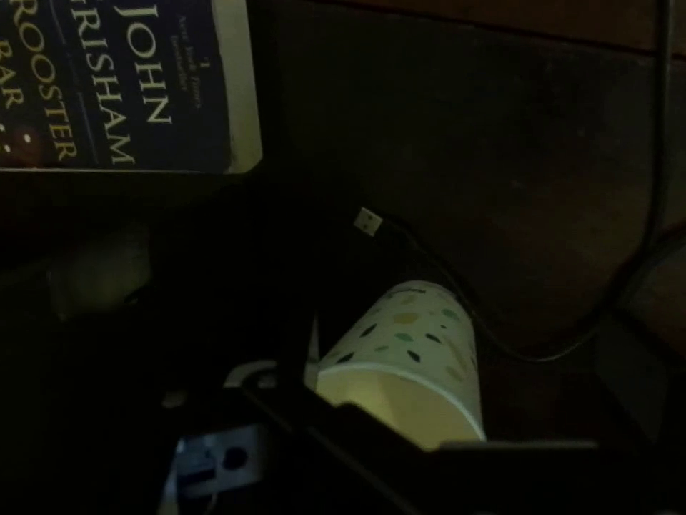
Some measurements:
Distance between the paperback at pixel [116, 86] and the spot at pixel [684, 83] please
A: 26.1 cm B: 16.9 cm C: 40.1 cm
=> A: 26.1 cm
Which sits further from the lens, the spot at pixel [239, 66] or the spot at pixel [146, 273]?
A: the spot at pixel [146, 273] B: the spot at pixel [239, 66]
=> B: the spot at pixel [239, 66]
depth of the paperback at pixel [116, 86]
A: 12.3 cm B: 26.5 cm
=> B: 26.5 cm
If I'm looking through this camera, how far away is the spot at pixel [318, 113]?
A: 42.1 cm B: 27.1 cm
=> B: 27.1 cm
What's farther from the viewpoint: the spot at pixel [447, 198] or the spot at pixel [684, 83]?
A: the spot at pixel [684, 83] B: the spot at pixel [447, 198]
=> B: the spot at pixel [447, 198]
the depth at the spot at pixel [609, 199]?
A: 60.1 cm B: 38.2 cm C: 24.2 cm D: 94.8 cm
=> C: 24.2 cm
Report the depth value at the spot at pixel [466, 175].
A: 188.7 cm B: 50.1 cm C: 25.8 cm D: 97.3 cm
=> C: 25.8 cm
